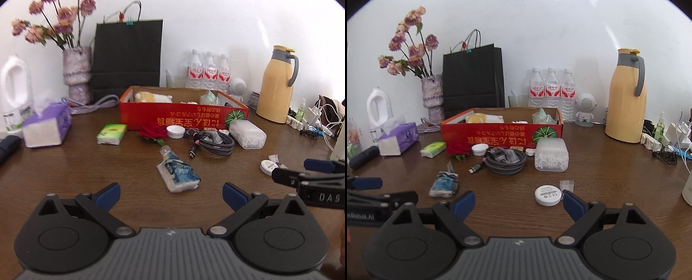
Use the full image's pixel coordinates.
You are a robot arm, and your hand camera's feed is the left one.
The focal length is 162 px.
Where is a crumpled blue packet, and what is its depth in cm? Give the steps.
Position in the image: (178, 173)
Edge pixels: (162, 180), (186, 163)
Size in pixels = √((186 − 162)² + (180 − 163)²) = 29 px
Physical size ≈ 4.4 cm
Distance = focal length × physical size ÷ size in pixels = 162 × 4.4 ÷ 29 = 24.6 cm
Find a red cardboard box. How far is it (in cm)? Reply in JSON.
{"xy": [183, 116], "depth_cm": 37.1}
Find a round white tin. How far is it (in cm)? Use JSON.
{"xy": [268, 166], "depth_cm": 26.4}
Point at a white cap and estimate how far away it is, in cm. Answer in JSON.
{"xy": [176, 131], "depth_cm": 35.2}
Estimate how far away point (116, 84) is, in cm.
52.9
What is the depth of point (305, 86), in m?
0.682
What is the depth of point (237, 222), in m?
0.064
